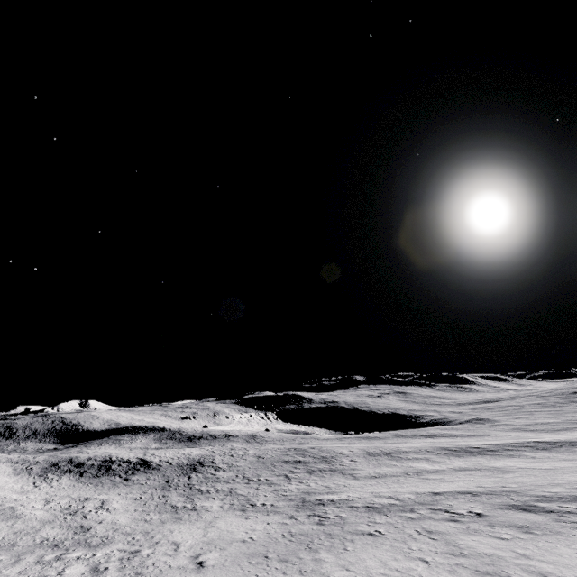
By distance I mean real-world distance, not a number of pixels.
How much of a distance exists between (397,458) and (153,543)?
35.2 m

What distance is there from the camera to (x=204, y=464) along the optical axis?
43719 millimetres

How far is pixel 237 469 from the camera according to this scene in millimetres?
40656

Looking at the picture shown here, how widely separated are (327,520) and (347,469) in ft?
72.4

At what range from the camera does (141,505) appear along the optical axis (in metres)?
27.8

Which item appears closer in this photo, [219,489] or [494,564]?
[494,564]

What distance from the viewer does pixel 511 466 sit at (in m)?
31.6

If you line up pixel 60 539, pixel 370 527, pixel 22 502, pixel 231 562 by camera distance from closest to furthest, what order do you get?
1. pixel 231 562
2. pixel 370 527
3. pixel 60 539
4. pixel 22 502

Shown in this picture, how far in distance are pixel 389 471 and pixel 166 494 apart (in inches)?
994

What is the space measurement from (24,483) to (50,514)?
57.3 feet

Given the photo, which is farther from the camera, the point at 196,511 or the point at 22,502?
the point at 22,502

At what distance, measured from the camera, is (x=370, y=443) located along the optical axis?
2911 inches

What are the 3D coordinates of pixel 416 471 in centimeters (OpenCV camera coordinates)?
(1471, 2090, 3303)

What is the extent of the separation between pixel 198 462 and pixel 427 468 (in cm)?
3316

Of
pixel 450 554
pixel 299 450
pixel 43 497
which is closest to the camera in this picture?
pixel 450 554

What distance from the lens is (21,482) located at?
37188 mm

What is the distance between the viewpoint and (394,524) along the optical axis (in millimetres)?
15352

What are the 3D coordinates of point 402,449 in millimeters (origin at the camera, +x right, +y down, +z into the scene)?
(19037, 26862, 48156)

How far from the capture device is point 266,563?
12.1 metres

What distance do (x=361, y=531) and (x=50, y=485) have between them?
4209 cm

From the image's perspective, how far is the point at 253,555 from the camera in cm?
1324

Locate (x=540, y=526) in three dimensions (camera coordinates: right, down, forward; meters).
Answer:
(11.22, 10.62, 12.84)

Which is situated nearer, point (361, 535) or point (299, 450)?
point (361, 535)
